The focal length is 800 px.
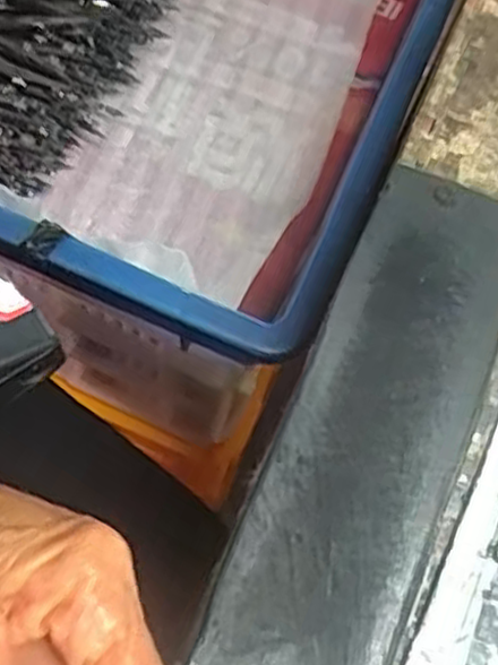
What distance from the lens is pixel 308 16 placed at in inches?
18.60

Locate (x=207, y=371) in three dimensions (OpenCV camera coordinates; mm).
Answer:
(-27, 24, 518)

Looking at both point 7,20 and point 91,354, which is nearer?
point 7,20

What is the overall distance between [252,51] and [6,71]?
0.151 meters

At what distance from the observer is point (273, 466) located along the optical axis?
0.898 feet

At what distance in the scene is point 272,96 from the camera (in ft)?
1.511

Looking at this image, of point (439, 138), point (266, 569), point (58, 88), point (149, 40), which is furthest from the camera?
point (149, 40)

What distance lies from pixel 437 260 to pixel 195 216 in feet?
0.545

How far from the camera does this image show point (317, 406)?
0.281m

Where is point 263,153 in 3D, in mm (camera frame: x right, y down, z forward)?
(8, -102, 445)

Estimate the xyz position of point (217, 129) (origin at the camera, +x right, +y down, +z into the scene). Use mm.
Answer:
(-18, -117, 448)

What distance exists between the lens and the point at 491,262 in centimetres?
30.8

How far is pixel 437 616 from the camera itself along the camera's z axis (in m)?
0.275

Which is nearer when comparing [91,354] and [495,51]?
[495,51]

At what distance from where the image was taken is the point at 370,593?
265 millimetres

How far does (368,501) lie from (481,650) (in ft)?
0.190

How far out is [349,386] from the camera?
0.286 meters

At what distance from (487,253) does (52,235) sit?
0.595ft

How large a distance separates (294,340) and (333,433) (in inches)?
2.50

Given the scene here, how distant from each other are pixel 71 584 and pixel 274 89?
1.128ft

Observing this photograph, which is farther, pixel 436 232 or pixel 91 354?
pixel 91 354

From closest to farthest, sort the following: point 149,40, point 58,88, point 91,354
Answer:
point 58,88
point 149,40
point 91,354

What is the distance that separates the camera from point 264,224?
0.428 metres
